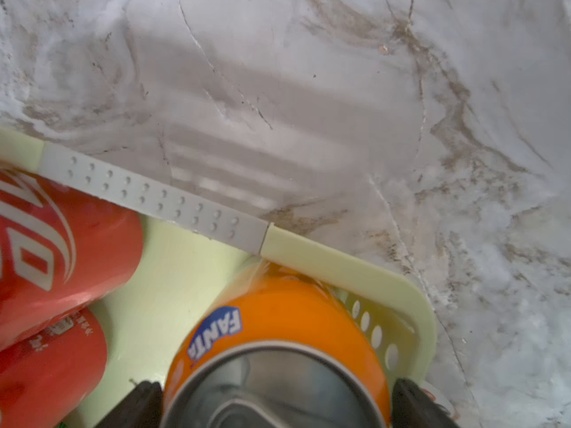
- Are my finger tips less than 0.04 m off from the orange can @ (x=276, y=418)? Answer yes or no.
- yes
